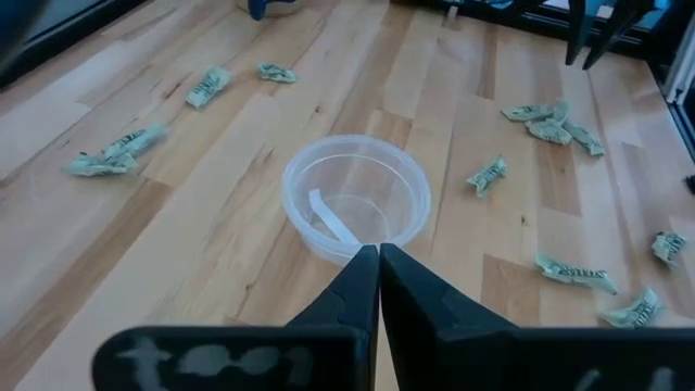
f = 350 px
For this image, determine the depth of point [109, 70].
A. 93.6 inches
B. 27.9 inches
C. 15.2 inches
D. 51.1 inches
C
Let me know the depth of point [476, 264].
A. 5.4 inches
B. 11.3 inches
B
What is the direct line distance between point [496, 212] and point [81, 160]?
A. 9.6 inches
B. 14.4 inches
B
